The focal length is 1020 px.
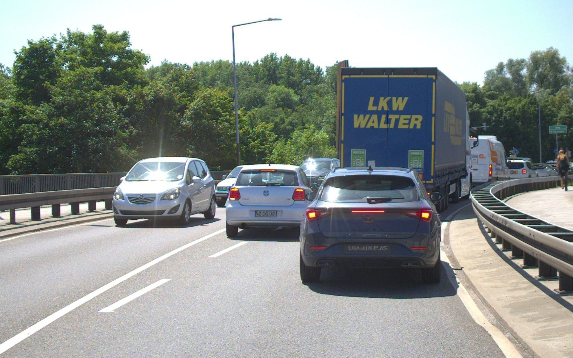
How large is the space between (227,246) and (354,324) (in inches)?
344

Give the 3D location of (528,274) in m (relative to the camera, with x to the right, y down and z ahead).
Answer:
(3.09, 1.24, 12.92)

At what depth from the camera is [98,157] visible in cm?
4895

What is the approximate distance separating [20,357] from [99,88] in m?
42.9

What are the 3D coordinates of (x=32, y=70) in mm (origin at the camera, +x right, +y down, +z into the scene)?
(-12898, -5312, 52350)

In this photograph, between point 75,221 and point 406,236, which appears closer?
point 406,236

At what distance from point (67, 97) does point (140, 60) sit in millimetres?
7978

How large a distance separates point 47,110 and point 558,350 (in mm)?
43157

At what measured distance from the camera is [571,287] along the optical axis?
10.6m

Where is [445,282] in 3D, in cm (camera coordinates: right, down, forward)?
(193, 128, 1228)

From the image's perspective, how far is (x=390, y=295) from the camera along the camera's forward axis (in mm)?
11861

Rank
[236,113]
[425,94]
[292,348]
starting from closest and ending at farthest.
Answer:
[292,348], [425,94], [236,113]

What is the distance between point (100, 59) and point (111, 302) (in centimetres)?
4428

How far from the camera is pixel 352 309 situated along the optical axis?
10.7 meters

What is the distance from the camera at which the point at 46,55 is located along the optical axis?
53.1 meters

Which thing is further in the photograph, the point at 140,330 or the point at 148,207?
the point at 148,207

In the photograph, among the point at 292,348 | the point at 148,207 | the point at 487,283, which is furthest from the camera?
the point at 148,207

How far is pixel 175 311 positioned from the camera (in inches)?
414

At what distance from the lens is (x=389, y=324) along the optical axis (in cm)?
981

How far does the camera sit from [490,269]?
1386cm

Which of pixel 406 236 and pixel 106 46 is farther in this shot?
pixel 106 46

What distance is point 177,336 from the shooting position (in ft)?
29.8

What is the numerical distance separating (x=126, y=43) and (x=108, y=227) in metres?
32.6
